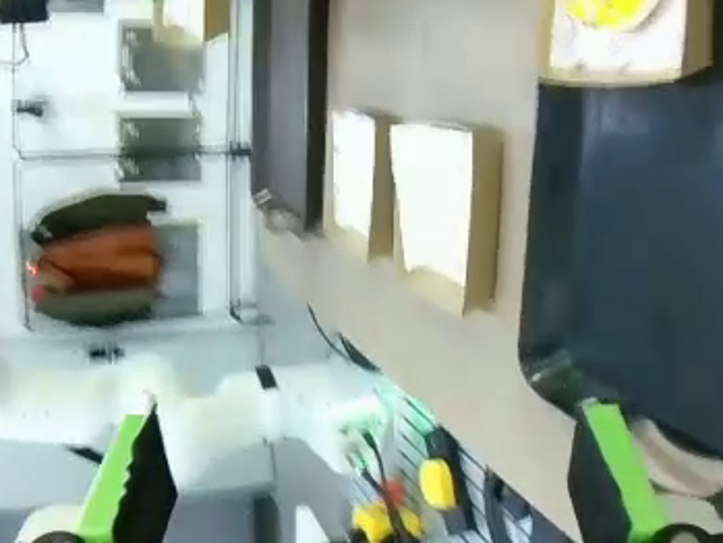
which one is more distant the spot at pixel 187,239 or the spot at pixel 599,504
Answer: the spot at pixel 187,239
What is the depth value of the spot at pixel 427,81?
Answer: about 26.3 inches
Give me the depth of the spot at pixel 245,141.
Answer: about 180.3 inches
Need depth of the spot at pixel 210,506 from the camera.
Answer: about 195.6 inches
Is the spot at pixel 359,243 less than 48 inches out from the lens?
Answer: yes
